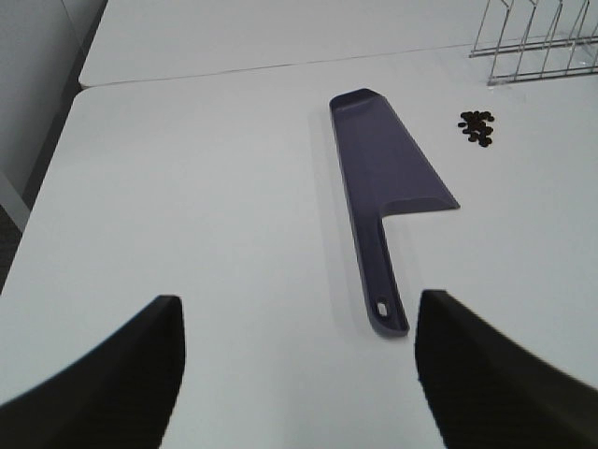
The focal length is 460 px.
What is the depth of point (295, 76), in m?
0.648
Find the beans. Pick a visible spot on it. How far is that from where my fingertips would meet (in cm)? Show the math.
Where the fingertips would meet: pixel (297, 325), depth ≈ 12.1 cm
Beans: pixel (476, 128), depth ≈ 55.5 cm
Forward = object depth - fingertip depth = 55.5 - 12.1 = 43.4 cm
Right of the fingertips ≈ 21.5 cm
Down from the fingertips ≈ -12.2 cm
Straight-line distance = √(forward² + right² + down²) = √(43.4² + 21.5² + (-12.2)²) = 49.9 cm
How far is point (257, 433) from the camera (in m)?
0.343
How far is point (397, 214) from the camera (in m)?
0.478
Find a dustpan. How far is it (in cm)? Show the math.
Position in the image: (389, 164)
Edges: (350, 218), (455, 199)
Size in pixels = √((455 - 350)² + (218 - 199)²) = 107 px
Real size ≈ 11.3 cm
Distance from the camera = focal length × real size / size in pixels = 460 × 11.3 / 107 = 48.6 cm
